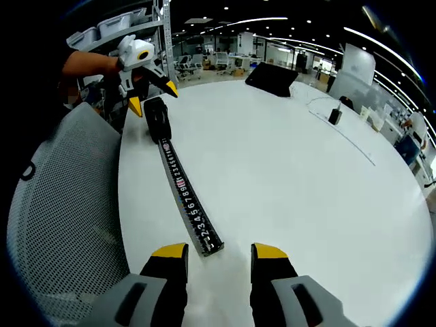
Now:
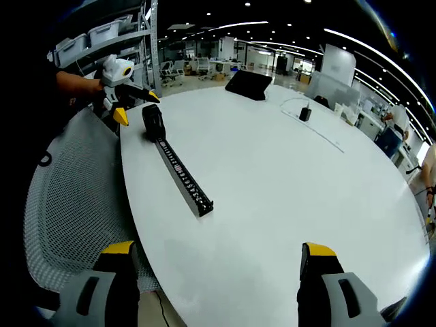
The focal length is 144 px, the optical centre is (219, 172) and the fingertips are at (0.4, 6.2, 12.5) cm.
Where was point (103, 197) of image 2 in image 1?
[95, 209]
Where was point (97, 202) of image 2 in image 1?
[87, 215]
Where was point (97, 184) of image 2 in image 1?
[87, 195]
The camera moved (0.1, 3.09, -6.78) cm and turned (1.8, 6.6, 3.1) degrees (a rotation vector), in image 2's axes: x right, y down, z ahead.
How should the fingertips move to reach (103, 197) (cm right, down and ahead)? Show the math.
Same point in image 1: (95, 209)
Lens distortion: too large to triangulate
Depth by eye ≈ 20.2 cm
Right of the camera ≈ -21.4 cm
Down from the camera ≈ 4.6 cm
Offset = (right, down, depth) − fingertips = (-21.4, 4.6, 20.2) − (0.4, 6.2, 12.5) = (-21.8, -1.6, 7.7) cm
Is that point where the fingertips would close? no
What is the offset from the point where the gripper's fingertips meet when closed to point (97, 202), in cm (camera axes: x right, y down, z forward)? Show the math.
Same point in image 1: (87, 215)
Lens distortion: too large to triangulate
Depth by eye ≈ 17.8 cm
Right of the camera ≈ -21.0 cm
Down from the camera ≈ 5.2 cm
Offset = (right, down, depth) − fingertips = (-21.0, 5.2, 17.8) − (0.4, 6.2, 12.5) = (-21.4, -1.0, 5.3) cm
Is that point where the fingertips would close? no
